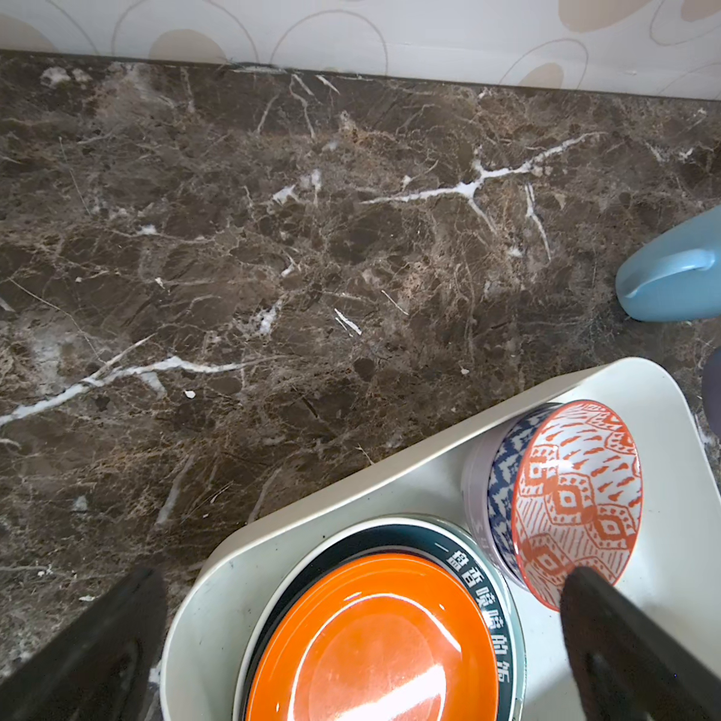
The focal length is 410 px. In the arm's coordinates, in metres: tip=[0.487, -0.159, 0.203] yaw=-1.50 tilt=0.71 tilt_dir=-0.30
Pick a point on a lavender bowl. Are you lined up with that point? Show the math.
Lavender bowl: pixel (475, 465)
Where the gripper would land if lowered straight down: (288, 513)
Error right in the picture: about 0.119 m
Error up in the picture: about 0.019 m
Picture right, in the arm's axes = (cos(yaw), sin(yaw)) = (cos(-1.50), sin(-1.50)) = (0.071, -0.997)
Picture up, in the arm's axes = (-sin(yaw), cos(yaw)) = (0.997, 0.071)
Move = error right * picture right + error up * picture up = 0.119 * (0.071, -0.997) + 0.019 * (0.997, 0.071) = (0.027, -0.117) m
Target = tip + move = (0.487, -0.159) + (0.027, -0.117) = (0.514, -0.276) m
Distance to move = sqrt(0.027^2 + (-0.117)^2) = 0.120 m
Lined up (within 0.02 m)? 0.120 >= 0.02, so no
